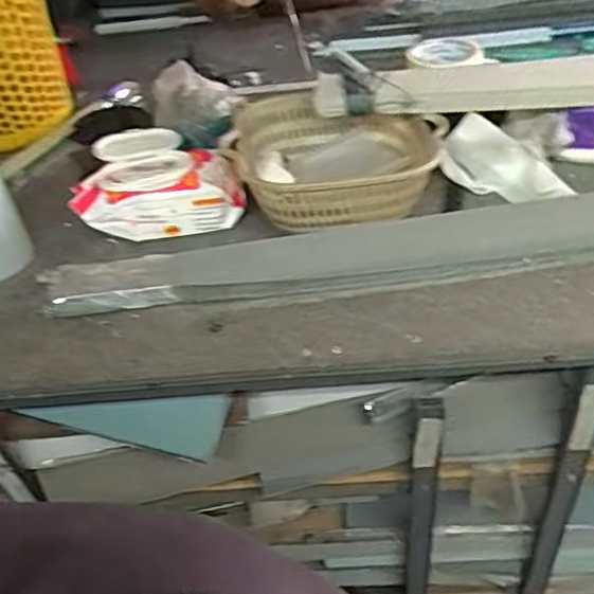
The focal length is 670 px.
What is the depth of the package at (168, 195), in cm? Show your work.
Opposite edges: (69, 209), (241, 183)
Physical size ≈ 17.6 cm
Apparent size = √((241 - 69)² + (209 - 183)²) = 174 px
Depth = focal length · physical size / apparent size = 670 · 17.6 / 174 = 67.8 cm
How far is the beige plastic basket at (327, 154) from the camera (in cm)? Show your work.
Opposite edges: (234, 159), (439, 159)
Physical size ≈ 20.2 cm
Apparent size = 439 - 234 = 205 px
Depth = focal length · physical size / apparent size = 670 · 20.2 / 205 = 66.0 cm
